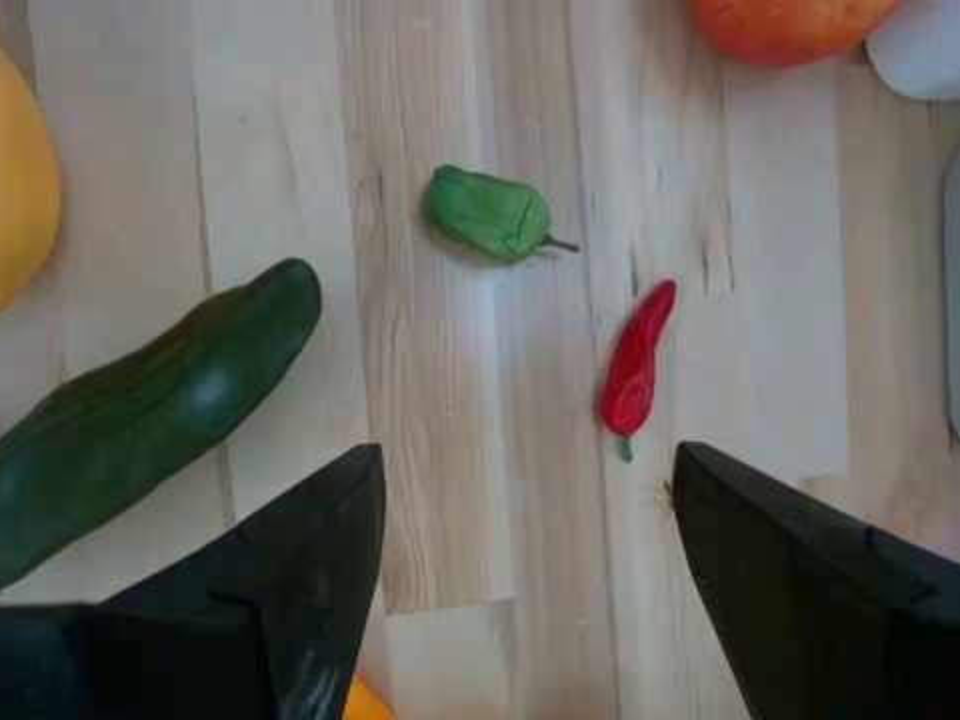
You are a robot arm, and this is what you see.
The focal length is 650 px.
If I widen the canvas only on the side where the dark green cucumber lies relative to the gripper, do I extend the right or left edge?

left

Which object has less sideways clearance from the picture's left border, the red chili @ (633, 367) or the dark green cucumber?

the dark green cucumber

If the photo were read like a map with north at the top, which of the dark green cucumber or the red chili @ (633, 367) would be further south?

the dark green cucumber

